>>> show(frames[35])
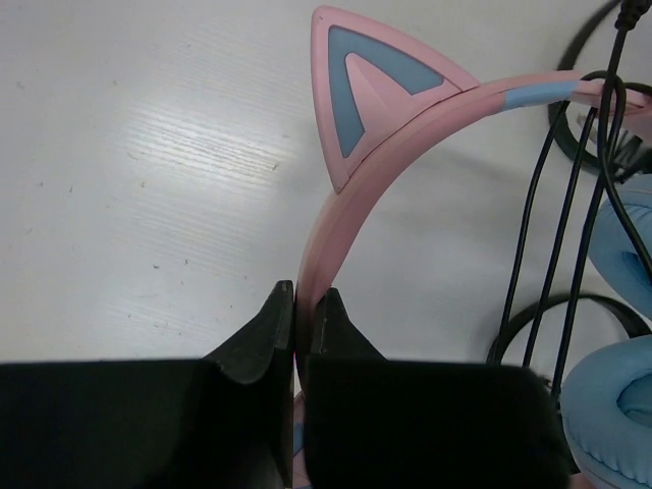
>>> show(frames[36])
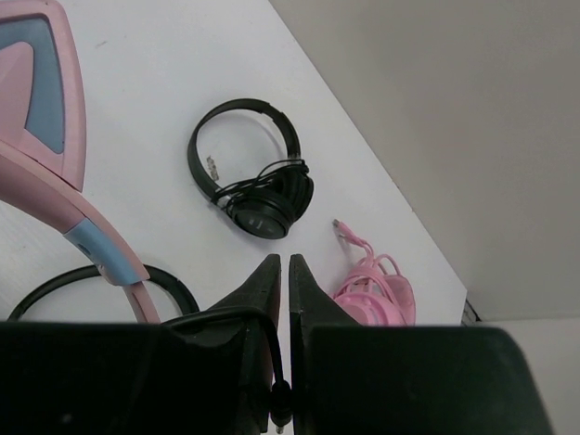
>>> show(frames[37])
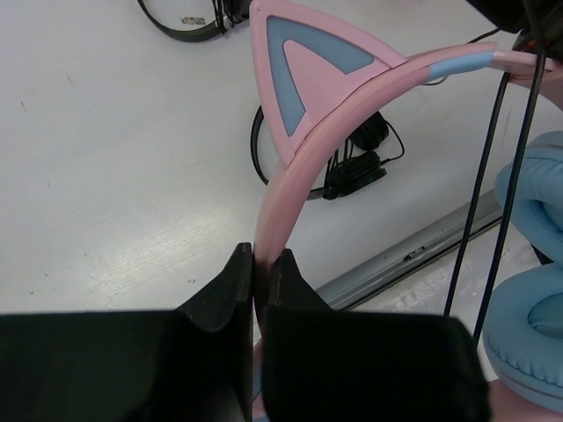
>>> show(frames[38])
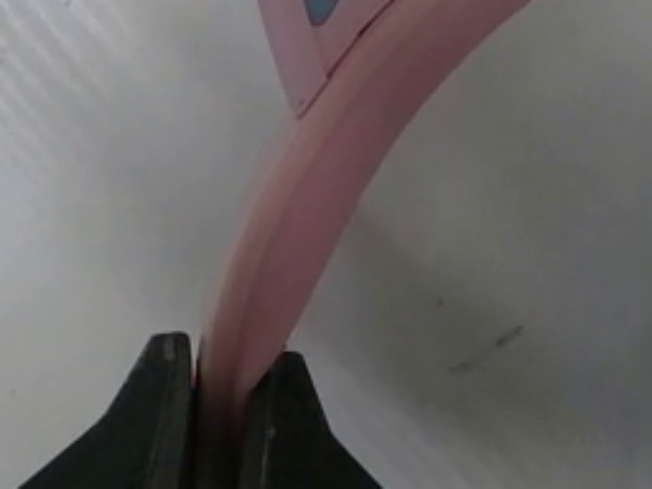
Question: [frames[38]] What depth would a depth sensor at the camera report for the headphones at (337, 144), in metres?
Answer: 0.12

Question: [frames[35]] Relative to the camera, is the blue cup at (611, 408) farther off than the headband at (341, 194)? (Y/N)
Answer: Y

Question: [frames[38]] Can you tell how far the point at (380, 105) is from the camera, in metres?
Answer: 0.12

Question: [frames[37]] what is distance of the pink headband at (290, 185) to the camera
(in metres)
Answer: 0.12

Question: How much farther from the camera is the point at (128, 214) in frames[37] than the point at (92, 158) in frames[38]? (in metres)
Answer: 0.24

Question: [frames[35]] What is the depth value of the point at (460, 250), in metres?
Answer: 0.36

